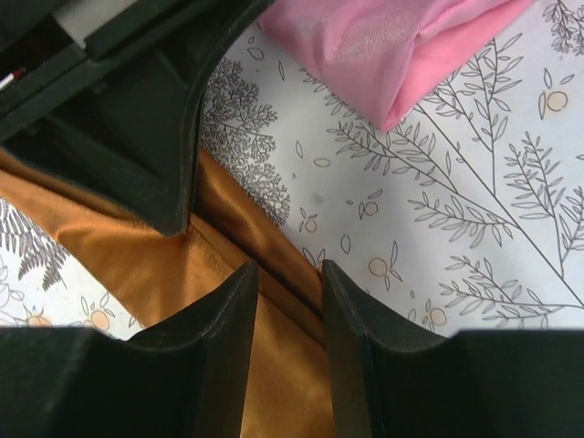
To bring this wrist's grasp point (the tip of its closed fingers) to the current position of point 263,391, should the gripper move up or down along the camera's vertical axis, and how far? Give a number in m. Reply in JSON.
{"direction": "down", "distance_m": 0.059}

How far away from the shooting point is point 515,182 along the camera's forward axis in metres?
0.146

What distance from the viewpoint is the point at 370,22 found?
0.415 ft

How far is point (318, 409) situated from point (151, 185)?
124mm

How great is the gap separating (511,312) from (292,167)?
0.114m

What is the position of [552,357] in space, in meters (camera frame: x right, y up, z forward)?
(0.024, -0.012, 0.033)

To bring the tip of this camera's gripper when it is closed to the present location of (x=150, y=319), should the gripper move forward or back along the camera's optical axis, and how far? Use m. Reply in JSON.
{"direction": "forward", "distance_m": 0.027}

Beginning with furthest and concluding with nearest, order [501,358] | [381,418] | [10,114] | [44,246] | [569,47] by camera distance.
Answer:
[44,246]
[569,47]
[10,114]
[381,418]
[501,358]

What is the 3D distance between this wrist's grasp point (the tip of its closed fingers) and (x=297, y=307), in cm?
2.6

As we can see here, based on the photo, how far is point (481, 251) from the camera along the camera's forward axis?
0.151 m

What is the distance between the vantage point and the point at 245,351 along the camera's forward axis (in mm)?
110

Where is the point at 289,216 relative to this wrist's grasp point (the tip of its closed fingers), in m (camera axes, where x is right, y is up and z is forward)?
(0.000, 0.022, 0.020)

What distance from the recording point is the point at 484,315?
0.502 ft

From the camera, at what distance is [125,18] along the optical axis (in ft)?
0.266

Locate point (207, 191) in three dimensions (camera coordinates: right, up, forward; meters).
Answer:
(-0.040, 0.015, 0.169)

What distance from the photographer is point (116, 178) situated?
0.139 meters

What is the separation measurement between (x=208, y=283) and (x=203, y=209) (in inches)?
1.39

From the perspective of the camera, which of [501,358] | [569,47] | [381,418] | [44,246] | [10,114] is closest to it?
[501,358]

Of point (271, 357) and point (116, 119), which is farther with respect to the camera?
point (271, 357)

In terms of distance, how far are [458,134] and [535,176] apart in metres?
0.035

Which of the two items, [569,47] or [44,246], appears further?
[44,246]

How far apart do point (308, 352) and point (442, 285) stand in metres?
0.067

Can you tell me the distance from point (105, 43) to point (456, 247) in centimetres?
14.4

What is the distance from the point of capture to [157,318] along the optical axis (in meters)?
0.174

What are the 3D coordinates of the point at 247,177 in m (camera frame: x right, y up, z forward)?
(-0.021, 0.022, 0.172)

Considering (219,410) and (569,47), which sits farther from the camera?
(569,47)

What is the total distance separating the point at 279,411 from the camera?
0.165 m
